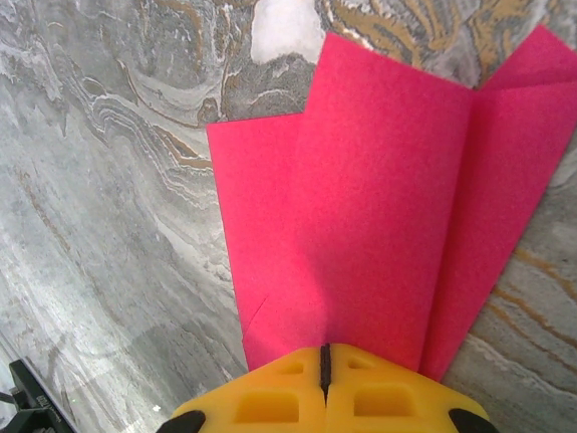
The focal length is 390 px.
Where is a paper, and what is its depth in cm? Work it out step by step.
Location: (359, 218)
Endpoints: (401, 65), (413, 368)
Apparent size = sqrt((413 - 401)^2 + (368 - 65)^2) = 303 px
Physical size ≈ 5.7 cm
Depth = focal length * physical size / apparent size = 390 * 5.7 / 303 = 7.3 cm
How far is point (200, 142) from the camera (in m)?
0.11
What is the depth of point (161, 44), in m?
0.10
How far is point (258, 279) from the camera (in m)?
0.10
